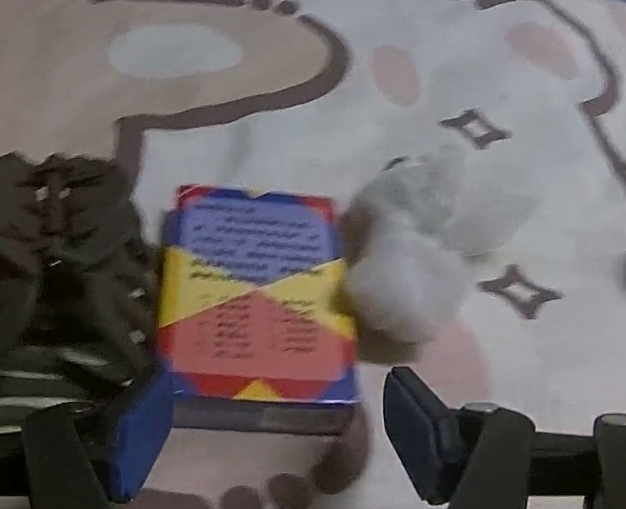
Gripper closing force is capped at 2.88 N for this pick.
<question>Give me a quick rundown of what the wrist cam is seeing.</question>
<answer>A small box with red, yellow and blue printing lies on a light sheet with brown outlines, pink spots and star shapes. A dark, shiny item is to its left and a crumpled whitish translucent bundle is to its right. Two dark gripper jaws with blue pads show at the bottom of the frame.</answer>
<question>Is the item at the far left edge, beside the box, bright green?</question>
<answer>No, the item at the far left is dark, close to black.</answer>
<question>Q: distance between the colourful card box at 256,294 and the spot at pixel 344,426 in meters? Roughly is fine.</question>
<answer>0.05</answer>
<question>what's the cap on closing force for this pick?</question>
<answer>Closing force is capped at 2.88 N.</answer>
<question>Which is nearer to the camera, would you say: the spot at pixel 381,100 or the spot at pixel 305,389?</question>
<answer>spot at pixel 305,389</answer>
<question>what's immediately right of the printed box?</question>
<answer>a crumpled whitish translucent bundle</answer>
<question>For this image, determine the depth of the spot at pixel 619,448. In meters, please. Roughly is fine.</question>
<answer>0.09</answer>
